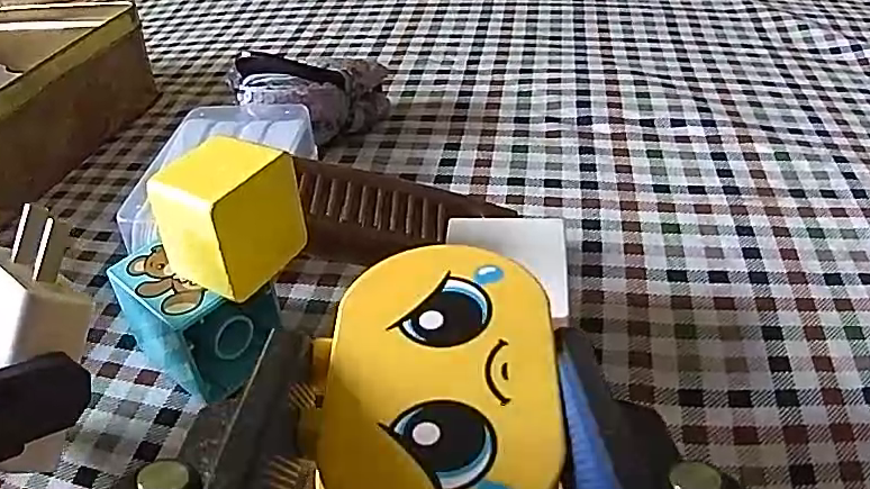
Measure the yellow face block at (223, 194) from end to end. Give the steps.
Physical size ≈ 4.0 cm
Opposite edges: (204, 140), (258, 289)
Size in the image = √((258 − 204)² + (289 − 140)²) = 158 px
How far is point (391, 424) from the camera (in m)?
0.10
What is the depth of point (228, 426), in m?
0.09
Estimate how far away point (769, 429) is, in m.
0.15
